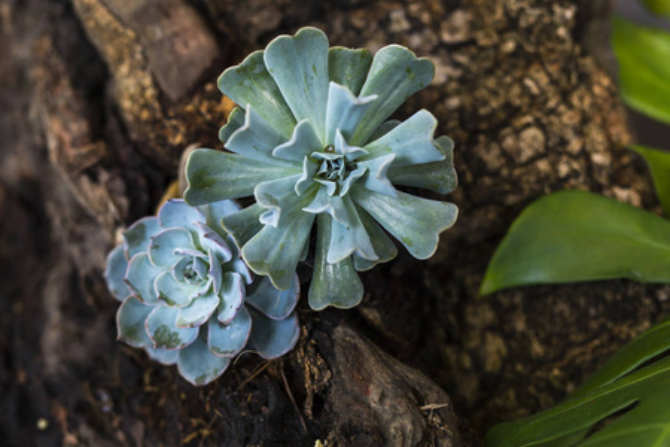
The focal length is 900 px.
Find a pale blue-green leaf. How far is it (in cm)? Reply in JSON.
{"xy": [301, 73], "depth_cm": 46.2}
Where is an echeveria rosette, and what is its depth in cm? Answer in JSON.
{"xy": [328, 163], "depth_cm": 46.2}
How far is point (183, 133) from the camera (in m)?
0.57
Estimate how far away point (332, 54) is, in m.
0.47
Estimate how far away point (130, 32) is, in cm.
58.6
